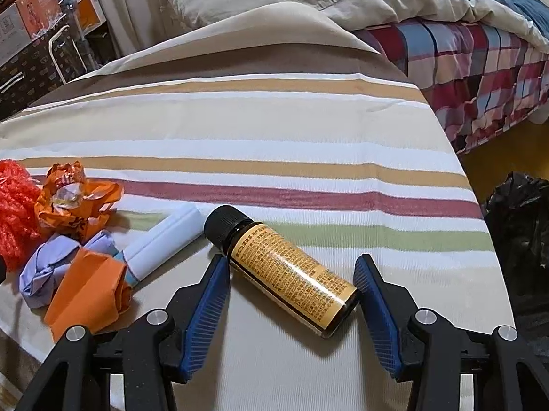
left or right: which way must the orange wrapper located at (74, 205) shift to be centred horizontally in the frame?
[A] left [B] right
Answer: B
which way does the orange wrapper need to move to get to the yellow label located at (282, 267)? left or right?
[A] left [B] right
Answer: B
To get the brown bottle over to the orange wrapper, would it have to go right or left in the image?
[A] left [B] right
Answer: A
Does the yellow label need to move down or up in the image so that it reaches the orange wrapper?
[A] up [B] down
Answer: A
Toward the brown bottle in the image: is the orange wrapper moved up or down?
[A] down [B] up
Answer: A
Is the brown bottle slimmer than 40 millimeters?
[A] No [B] Yes
Answer: B
Does the yellow label have a width smaller than 8 millimeters?
[A] No [B] Yes
Answer: A
